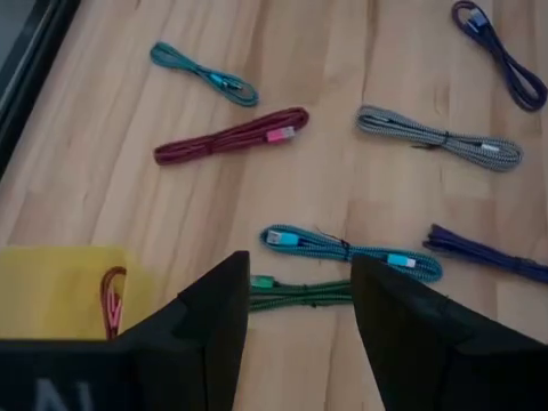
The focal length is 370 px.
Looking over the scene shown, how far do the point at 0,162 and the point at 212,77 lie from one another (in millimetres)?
261

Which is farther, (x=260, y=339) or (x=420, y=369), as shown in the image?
(x=260, y=339)

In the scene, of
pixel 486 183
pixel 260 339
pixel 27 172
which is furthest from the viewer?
pixel 27 172

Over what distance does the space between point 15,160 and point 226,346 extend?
1.502 feet

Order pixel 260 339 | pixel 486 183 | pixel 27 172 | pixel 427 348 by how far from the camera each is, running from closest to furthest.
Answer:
pixel 427 348, pixel 260 339, pixel 486 183, pixel 27 172

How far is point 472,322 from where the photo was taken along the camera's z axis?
6.6 cm

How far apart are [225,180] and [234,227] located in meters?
0.05

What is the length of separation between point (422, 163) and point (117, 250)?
12.81 inches

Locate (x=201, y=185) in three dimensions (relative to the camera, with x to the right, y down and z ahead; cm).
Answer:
(-7.7, -2.1, 39.1)

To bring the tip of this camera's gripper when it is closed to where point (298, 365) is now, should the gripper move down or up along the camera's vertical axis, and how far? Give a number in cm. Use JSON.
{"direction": "down", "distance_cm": 12.2}

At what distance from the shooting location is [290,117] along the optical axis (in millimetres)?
398

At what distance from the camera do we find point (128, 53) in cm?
46.3

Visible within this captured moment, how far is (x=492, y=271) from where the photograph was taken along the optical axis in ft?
1.11

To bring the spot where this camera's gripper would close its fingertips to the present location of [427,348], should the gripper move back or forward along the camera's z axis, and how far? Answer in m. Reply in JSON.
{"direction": "back", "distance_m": 0.044}

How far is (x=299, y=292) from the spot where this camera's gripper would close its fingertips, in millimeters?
241

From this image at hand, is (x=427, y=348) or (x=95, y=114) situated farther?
(x=95, y=114)

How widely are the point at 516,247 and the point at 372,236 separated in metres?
0.13

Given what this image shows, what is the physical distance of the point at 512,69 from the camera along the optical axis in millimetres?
405

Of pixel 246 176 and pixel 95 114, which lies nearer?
pixel 246 176

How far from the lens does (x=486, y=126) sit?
0.39 meters

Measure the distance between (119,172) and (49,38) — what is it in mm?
224

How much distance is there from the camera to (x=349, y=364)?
1.058 ft

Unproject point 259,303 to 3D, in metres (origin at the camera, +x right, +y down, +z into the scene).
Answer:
(-0.013, 0.091, 0.343)

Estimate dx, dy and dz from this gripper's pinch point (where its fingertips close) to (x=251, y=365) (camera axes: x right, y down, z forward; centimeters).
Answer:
(-3.0, 12.3, 21.8)

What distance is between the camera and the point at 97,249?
37.5 cm

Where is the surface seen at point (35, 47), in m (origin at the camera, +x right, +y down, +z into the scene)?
(-0.300, -0.199, 0.462)

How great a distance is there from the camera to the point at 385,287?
0.08 m
